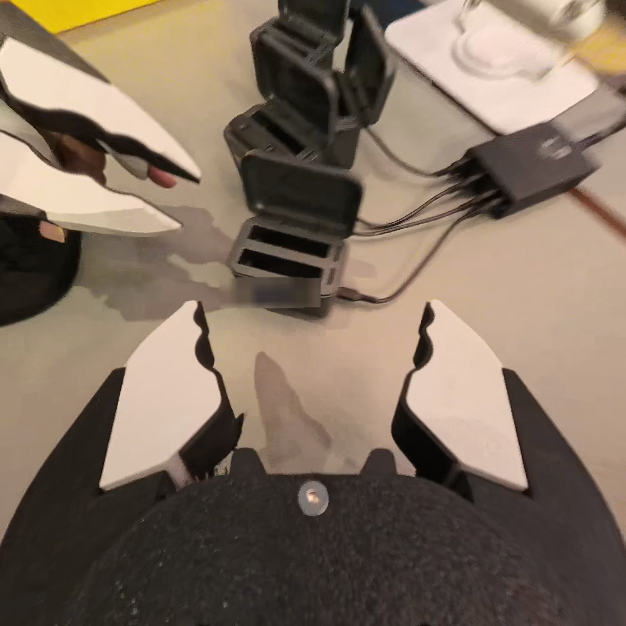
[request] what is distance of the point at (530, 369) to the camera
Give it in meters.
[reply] approx. 0.205 m
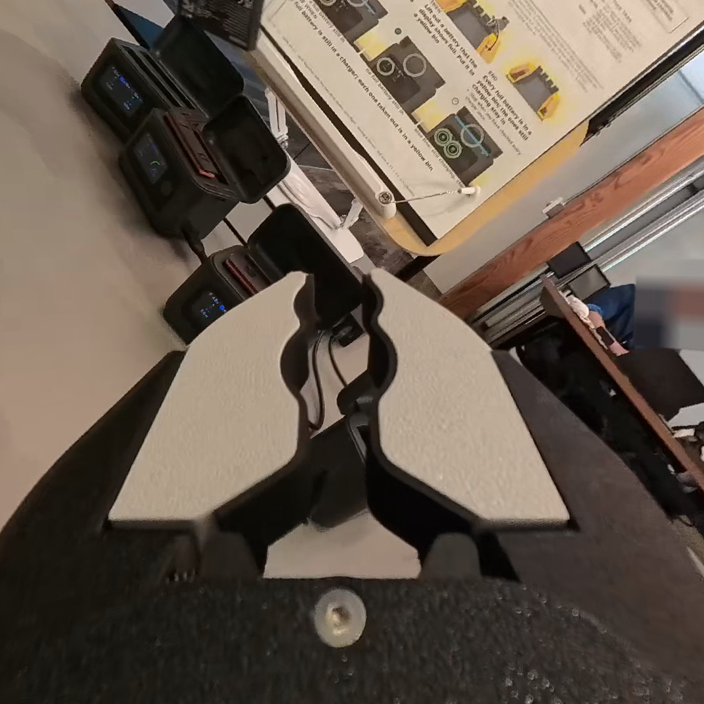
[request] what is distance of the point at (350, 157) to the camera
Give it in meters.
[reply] approx. 0.380 m
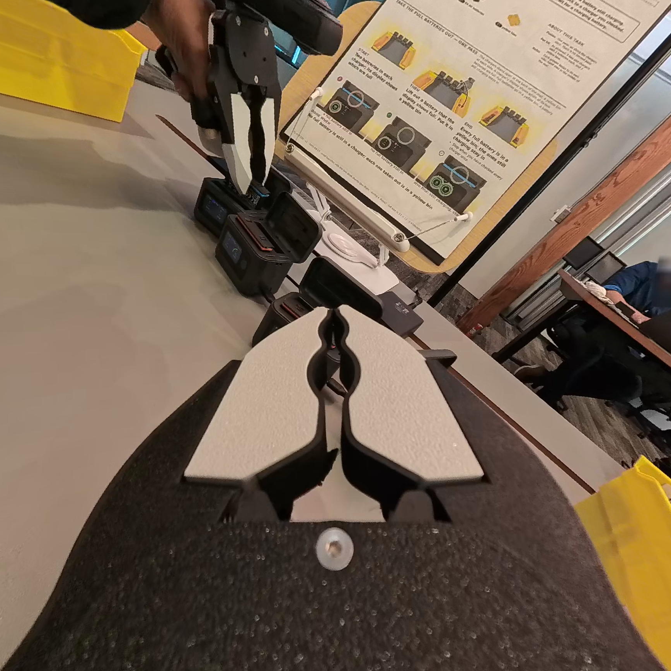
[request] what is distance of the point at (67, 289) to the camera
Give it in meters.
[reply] approx. 0.217 m
